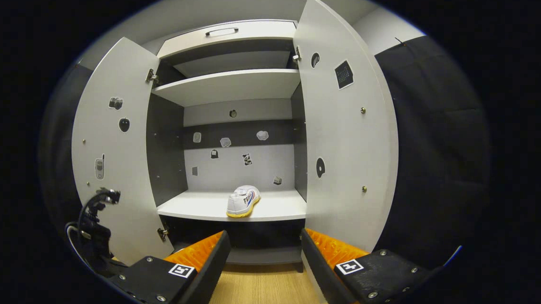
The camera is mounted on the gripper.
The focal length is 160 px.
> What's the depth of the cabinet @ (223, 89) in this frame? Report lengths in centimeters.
48.4cm
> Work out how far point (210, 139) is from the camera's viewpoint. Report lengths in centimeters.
62.5cm
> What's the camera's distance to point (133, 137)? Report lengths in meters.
0.293m
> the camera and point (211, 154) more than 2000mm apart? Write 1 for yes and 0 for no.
0
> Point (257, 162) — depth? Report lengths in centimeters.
64.2cm
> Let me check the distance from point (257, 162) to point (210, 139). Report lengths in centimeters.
23.4cm
